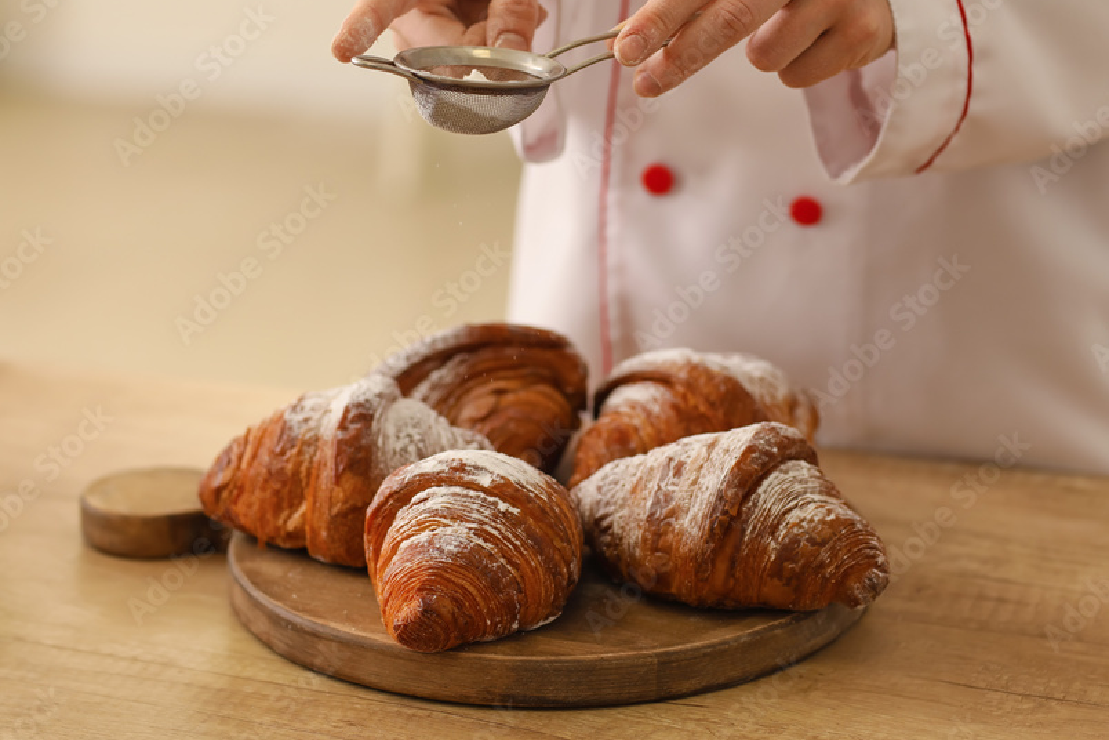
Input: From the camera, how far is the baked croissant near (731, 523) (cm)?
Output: Approx. 80.8 centimetres
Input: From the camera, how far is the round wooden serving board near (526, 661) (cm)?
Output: Approx. 77.7 centimetres
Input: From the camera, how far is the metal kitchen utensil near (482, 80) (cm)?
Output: Approx. 82.6 centimetres
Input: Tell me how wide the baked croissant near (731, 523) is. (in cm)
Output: Approx. 7.3 centimetres
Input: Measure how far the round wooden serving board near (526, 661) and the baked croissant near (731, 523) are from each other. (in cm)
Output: Approx. 10.0 centimetres
